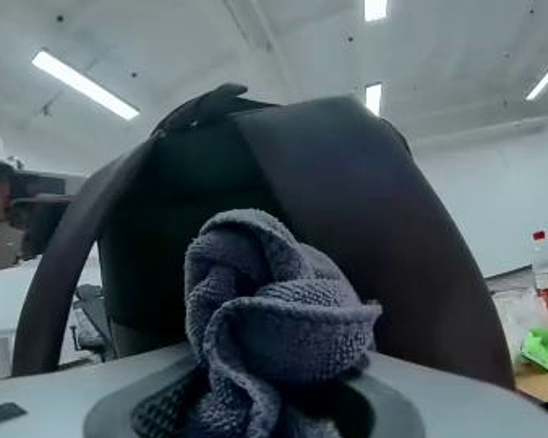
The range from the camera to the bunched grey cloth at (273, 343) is 7.1 cm.
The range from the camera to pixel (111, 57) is 209.1 cm.
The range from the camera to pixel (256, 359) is 7.2 cm.
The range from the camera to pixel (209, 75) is 281.1 cm.
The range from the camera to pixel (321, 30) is 256.0 cm.
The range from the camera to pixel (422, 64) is 324.1 cm.
